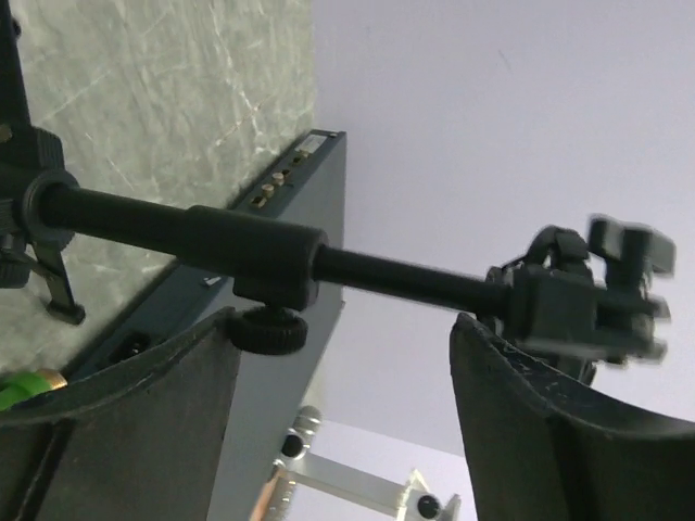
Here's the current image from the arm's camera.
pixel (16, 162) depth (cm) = 13.9
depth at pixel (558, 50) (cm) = 47.2
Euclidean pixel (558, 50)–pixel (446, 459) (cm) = 89.6
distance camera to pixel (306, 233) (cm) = 12.3
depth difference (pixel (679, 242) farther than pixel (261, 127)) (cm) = 11.9
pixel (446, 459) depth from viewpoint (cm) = 106.2
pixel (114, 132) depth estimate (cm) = 26.7
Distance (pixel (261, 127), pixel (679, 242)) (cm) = 52.5
